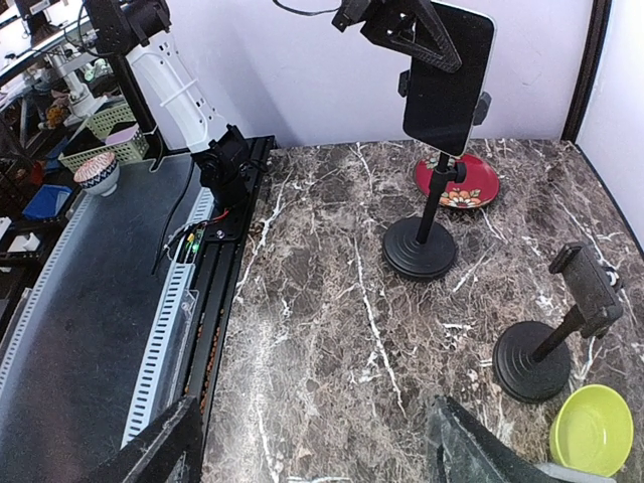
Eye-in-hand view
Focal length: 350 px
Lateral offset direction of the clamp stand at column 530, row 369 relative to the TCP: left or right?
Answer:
Right, I think.
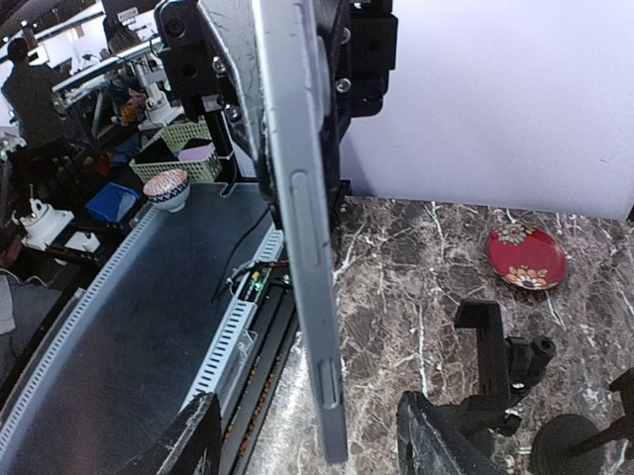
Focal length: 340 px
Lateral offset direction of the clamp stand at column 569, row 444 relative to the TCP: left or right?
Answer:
Right, I think.
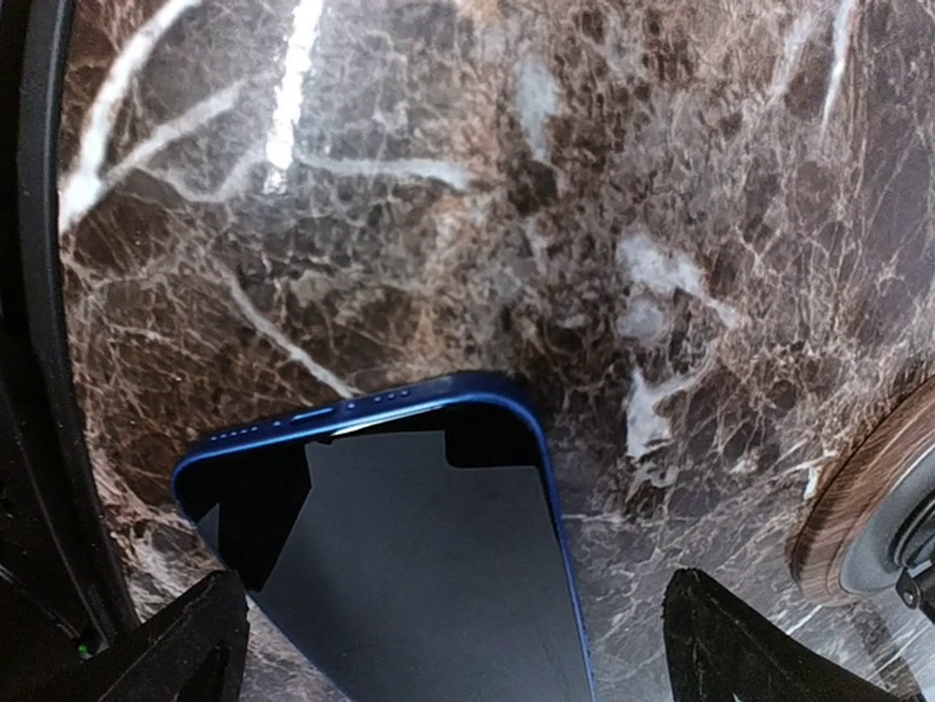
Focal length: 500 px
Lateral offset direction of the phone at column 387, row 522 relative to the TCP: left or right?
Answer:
Left, I think.
